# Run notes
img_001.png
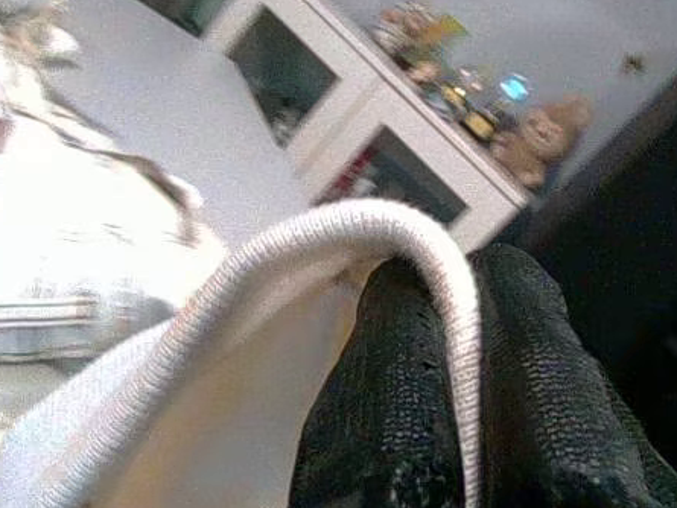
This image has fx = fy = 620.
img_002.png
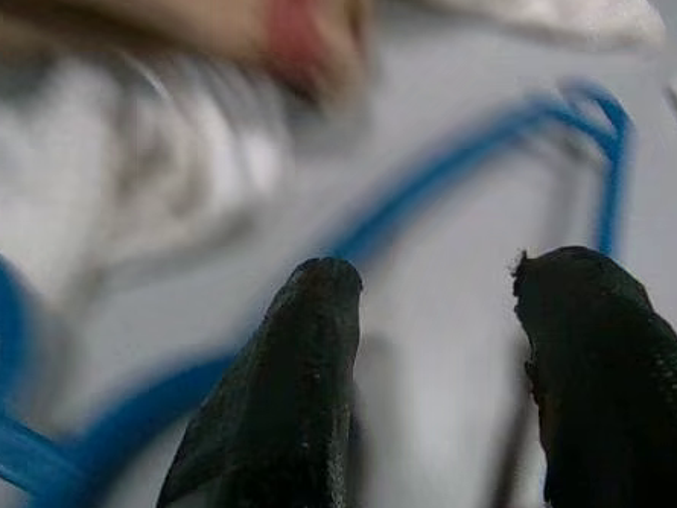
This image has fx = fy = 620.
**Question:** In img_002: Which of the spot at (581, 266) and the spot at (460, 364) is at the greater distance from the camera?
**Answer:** The spot at (460, 364), I'd say.

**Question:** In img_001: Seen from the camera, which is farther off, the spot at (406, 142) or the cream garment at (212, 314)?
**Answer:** The spot at (406, 142) sits farther back.

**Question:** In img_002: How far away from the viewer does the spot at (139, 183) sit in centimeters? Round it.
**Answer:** Estimated at 14 cm.

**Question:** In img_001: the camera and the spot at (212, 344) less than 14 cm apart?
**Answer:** Yes

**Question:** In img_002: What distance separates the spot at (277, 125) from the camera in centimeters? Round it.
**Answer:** Roughly 16 cm.

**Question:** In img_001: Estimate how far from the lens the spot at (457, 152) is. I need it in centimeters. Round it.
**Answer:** 119 cm or so.

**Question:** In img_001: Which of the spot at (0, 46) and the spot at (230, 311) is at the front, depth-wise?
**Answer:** The spot at (230, 311), I think.

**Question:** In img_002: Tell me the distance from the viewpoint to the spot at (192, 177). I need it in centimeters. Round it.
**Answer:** Depth: 15 cm.

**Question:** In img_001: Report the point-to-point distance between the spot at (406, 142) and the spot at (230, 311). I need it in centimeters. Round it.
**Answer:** It comes to 117 cm.

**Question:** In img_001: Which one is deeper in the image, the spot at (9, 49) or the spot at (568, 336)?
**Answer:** The spot at (9, 49) is the more distant one.

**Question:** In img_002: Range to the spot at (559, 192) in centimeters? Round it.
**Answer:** About 20 cm from the camera.

